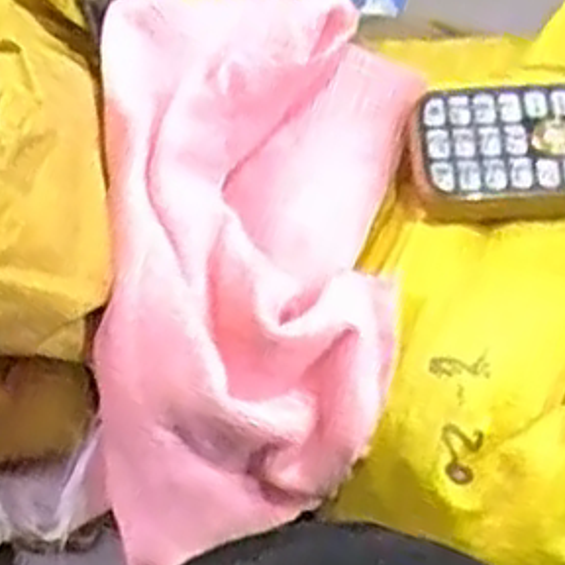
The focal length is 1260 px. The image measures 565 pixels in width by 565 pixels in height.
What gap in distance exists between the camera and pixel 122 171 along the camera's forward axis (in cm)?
50.5

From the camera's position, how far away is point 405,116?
1.789 ft

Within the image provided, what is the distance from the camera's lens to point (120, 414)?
501 millimetres

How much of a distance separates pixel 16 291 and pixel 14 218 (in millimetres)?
26

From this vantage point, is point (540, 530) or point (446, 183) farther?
point (446, 183)

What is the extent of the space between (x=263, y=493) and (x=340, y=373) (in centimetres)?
6.7

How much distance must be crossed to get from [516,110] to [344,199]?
3.15 inches

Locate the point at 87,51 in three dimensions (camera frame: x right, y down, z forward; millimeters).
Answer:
(-85, -101, 552)

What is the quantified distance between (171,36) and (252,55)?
4.5 cm

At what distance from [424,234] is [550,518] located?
0.130 meters

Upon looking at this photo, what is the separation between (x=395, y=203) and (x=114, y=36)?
0.141 meters

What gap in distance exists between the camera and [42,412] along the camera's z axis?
619 mm

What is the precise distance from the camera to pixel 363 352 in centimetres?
49.5

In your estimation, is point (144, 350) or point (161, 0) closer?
point (144, 350)

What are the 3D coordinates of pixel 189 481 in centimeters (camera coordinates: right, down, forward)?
(-3.8, 8.2, 51.4)

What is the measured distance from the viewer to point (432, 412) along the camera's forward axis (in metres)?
0.490

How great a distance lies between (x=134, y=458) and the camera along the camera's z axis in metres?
0.509

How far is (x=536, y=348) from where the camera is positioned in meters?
0.531

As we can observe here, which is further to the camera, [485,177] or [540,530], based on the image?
[485,177]

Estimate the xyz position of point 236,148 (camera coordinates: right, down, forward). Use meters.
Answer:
(-0.019, -0.055, 0.524)

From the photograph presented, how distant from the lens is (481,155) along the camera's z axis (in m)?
0.524
